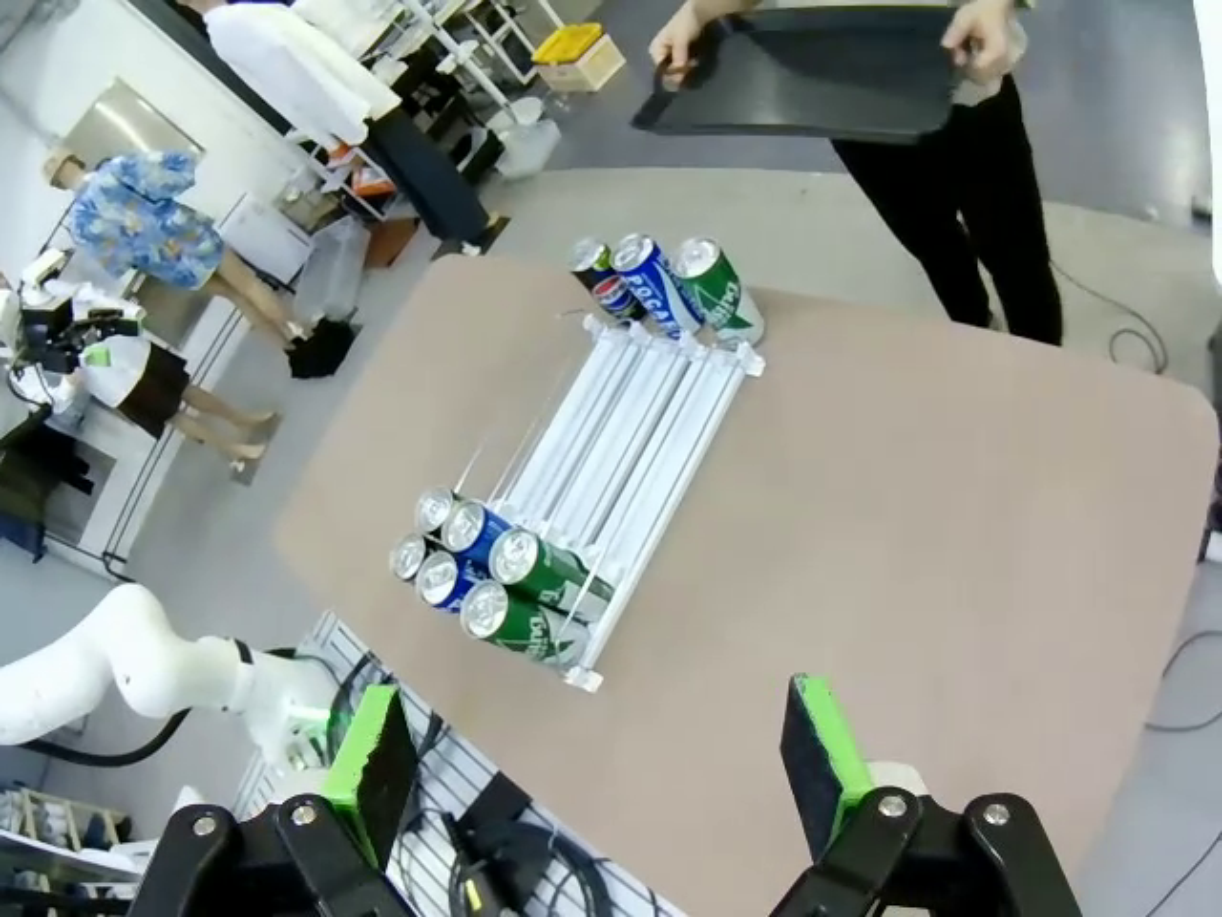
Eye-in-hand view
In the real world, how wide is the green can at x=701, y=266?
1.9 inches
Which is nearest the camera out of the green can at x=701, y=266 and the white three-lane rack?
the green can
